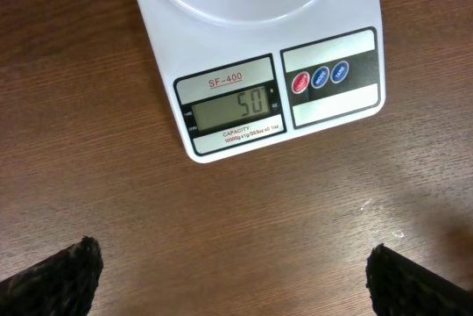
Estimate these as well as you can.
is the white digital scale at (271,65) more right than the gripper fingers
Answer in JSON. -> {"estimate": true}
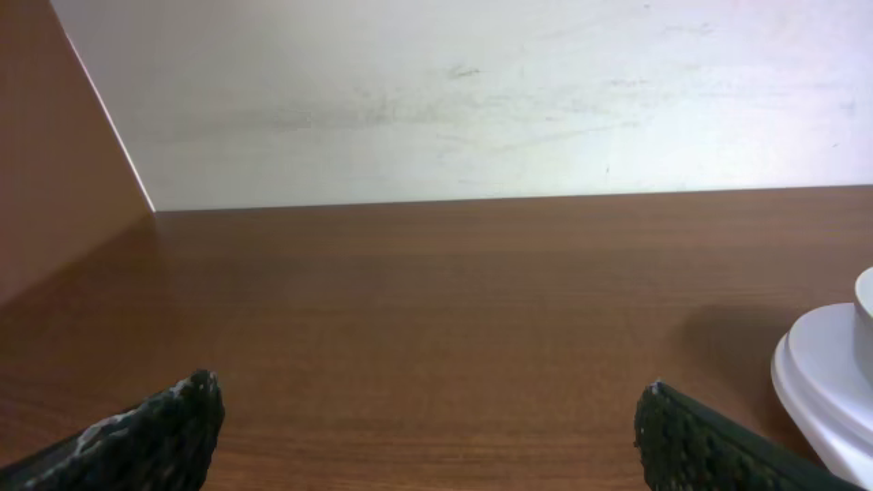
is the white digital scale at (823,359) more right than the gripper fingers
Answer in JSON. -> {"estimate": true}
